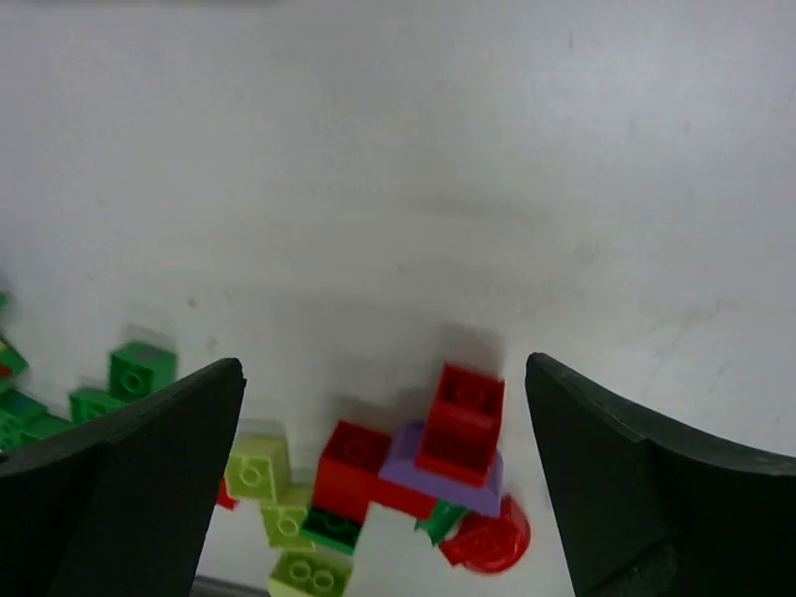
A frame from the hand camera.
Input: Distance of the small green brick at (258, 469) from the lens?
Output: 28.6 cm
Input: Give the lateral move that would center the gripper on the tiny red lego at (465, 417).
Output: right by 3.5 cm
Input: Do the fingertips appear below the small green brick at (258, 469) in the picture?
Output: no
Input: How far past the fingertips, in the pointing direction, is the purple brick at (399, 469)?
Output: 1.1 cm
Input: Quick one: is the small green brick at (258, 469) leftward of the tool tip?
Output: yes
